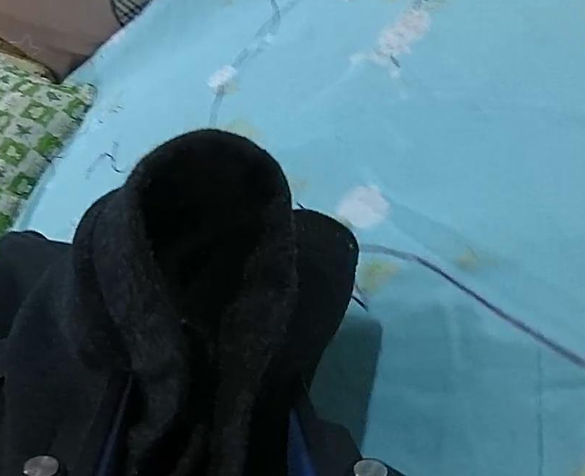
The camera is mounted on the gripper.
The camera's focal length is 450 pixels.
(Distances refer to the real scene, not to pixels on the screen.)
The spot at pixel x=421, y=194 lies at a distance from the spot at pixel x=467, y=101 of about 6 cm.
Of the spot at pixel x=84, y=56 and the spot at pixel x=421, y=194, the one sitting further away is the spot at pixel x=84, y=56.
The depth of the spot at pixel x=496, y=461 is 10 cm.
